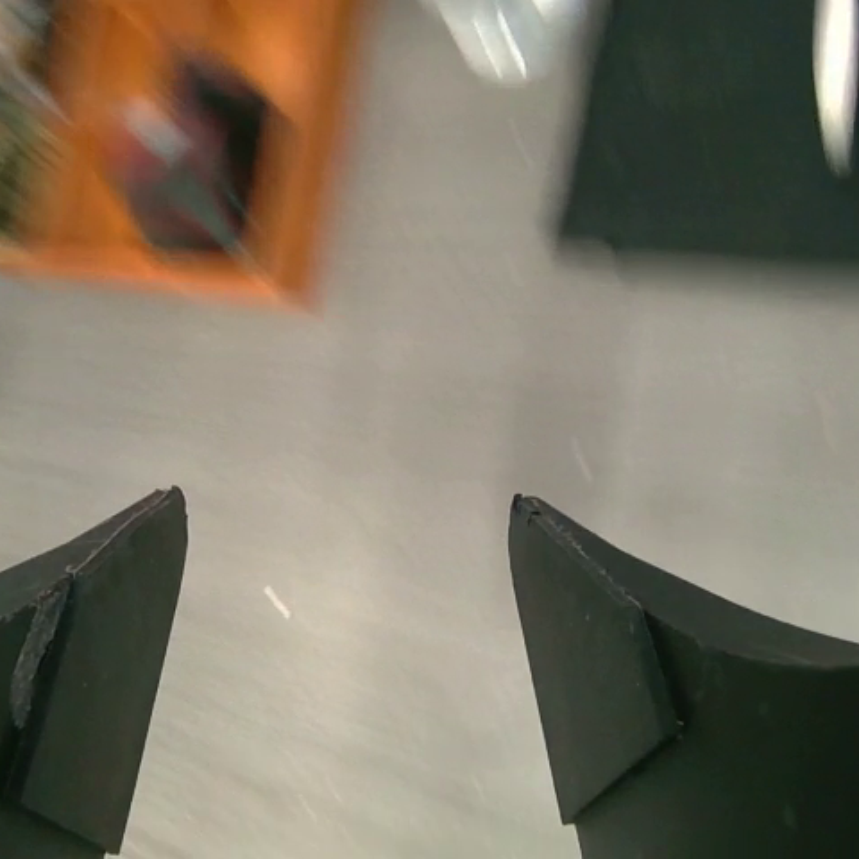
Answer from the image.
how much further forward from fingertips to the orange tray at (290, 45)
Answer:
Roughly 353 millimeters.
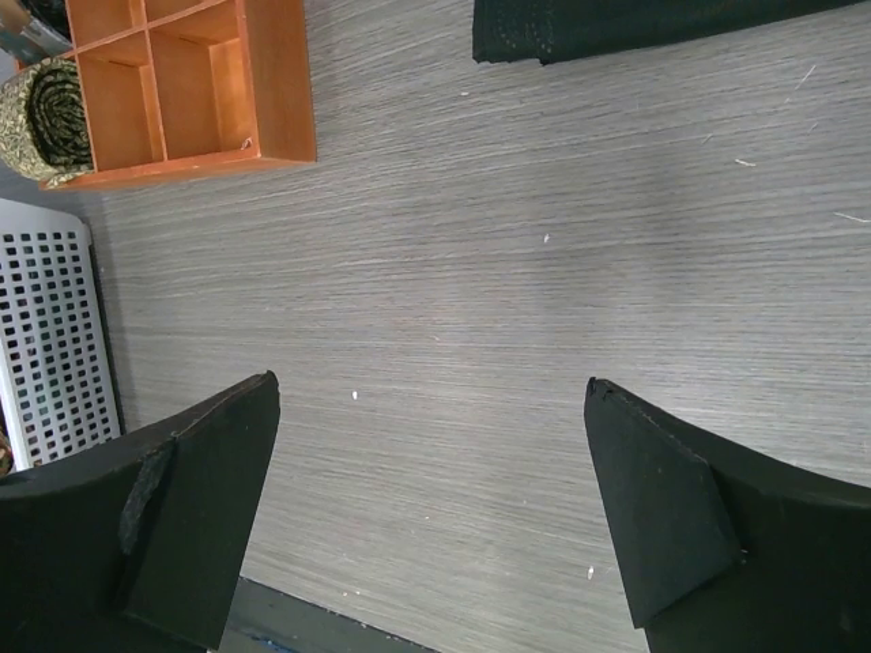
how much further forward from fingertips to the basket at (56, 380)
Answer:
Roughly 172 millimeters.
